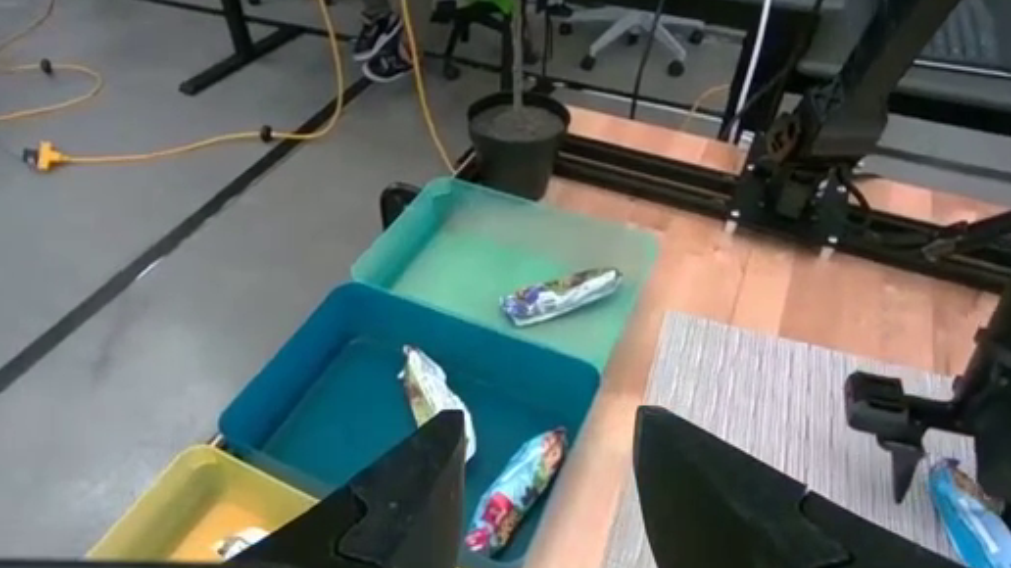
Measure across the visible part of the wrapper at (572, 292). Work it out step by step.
Real size ≈ 12.3 cm
Opposite edges: (505, 313), (619, 279)
Size in pixels = √((619 - 505)² + (313 - 279)²) = 119 px
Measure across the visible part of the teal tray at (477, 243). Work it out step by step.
Real size ≈ 26.1 cm
Opposite edges: (398, 218), (634, 304)
Size in pixels = √((634 - 398)² + (304 - 218)²) = 251 px
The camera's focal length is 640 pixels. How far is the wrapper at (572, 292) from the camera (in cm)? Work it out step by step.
Distance = focal length · real size / size in pixels = 640 · 12.3 / 119 = 66.2 cm
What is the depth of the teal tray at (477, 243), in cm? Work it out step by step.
Distance = focal length · real size / size in pixels = 640 · 26.1 / 251 = 66.5 cm
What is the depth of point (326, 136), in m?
2.564
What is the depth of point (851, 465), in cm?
52.9
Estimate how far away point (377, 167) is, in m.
2.405
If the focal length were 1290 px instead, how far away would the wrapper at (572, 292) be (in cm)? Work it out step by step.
Distance = focal length · real size / size in pixels = 1290 · 12.3 / 119 = 133.3 cm
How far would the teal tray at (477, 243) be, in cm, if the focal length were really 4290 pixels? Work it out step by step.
Distance = focal length · real size / size in pixels = 4290 · 26.1 / 251 = 446.1 cm
